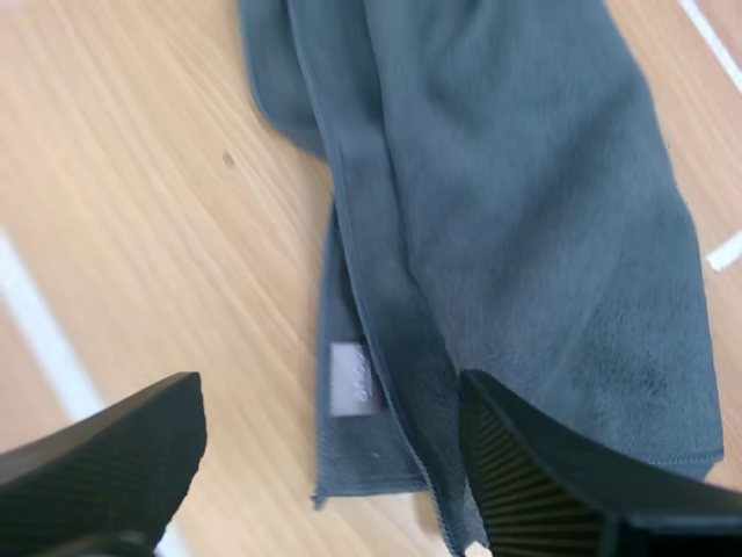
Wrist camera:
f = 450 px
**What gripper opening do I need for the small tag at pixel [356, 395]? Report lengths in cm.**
Looks like 2.0 cm.

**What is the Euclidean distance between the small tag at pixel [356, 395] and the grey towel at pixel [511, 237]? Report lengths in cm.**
That's roughly 10.4 cm.

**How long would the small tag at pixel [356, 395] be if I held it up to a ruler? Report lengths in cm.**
It's 3.1 cm long.

